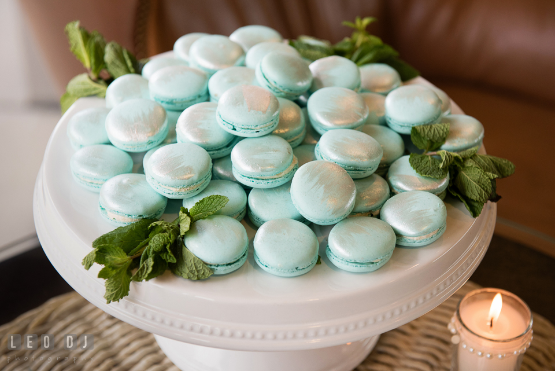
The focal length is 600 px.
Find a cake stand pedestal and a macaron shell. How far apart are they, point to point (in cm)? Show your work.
Cake stand pedestal: at (252, 294), depth ≈ 36.8 cm
Macaron shell: at (415, 217), depth ≈ 40.3 cm
Gap across the image ≈ 11.7 cm
Depth gap = 40.3 - 36.8 = 3.5 cm
Straight-line distance = √(gap across the image² + depth gap²) = √(11.7² + 3.5²) = 12.2 cm
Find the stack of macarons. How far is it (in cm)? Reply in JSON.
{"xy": [269, 153], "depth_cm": 41.8}
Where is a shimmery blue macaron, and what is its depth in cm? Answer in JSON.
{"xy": [361, 244], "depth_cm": 38.2}
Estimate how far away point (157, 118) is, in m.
0.44
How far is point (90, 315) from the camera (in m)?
0.56
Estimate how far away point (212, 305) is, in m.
0.36
